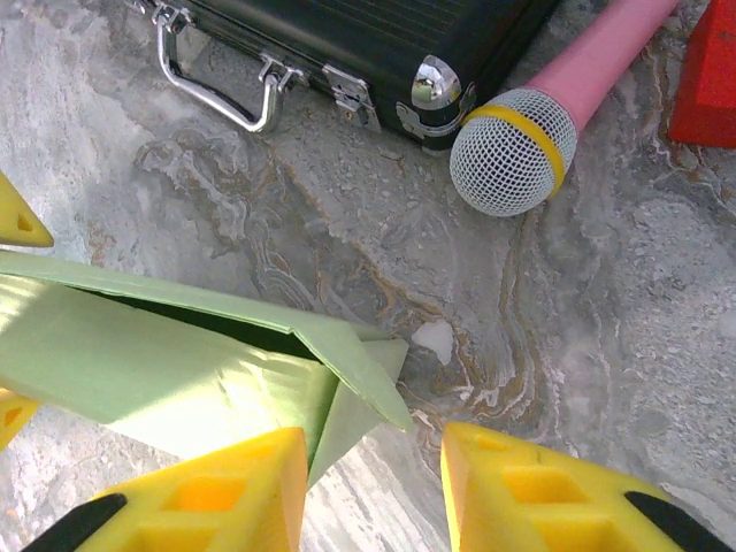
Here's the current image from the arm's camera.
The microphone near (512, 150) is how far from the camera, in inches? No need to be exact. Roughly 7 inches.
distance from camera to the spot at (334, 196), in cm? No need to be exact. Roughly 25 centimeters.
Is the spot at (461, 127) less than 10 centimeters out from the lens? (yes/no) No.
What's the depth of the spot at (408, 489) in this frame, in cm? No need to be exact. Roughly 20 centimeters.
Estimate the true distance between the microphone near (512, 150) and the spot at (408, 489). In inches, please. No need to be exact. Roughly 6 inches.
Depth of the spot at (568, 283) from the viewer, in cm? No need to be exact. Roughly 21 centimeters.
